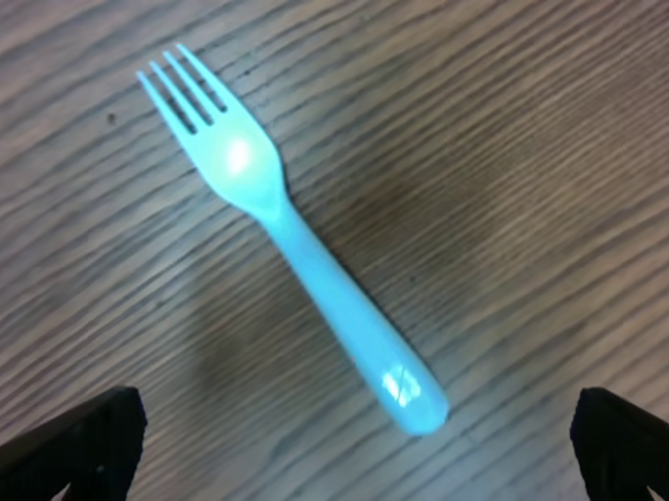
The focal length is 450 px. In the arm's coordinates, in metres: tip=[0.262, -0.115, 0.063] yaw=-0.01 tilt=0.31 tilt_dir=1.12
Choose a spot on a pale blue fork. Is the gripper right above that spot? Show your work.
Pale blue fork: pixel (230, 148)
Going straight down, the gripper lands at: (327, 321)
Offset right in the picture ≈ -0.031 m
Offset up in the picture ≈ 0.059 m
Picture right, in the arm's axes = (cos(yaw), sin(yaw)) = (cos(-0.01), sin(-0.01)) = (1.000, -0.010)
Picture up, in the arm's axes = (-sin(yaw), cos(yaw)) = (0.010, 1.000)
Move = offset right * picture right + offset up * picture up = -0.031 * (1.000, -0.010) + 0.059 * (0.010, 1.000) = (-0.030, 0.059) m
Goal = tip + move = (0.262, -0.115) + (-0.030, 0.059) = (0.232, -0.056) m
Distance to move = sqrt((-0.030)^2 + 0.059^2) = 0.066 m
Lined up (within 0.02 m)? 0.066 >= 0.02, so no
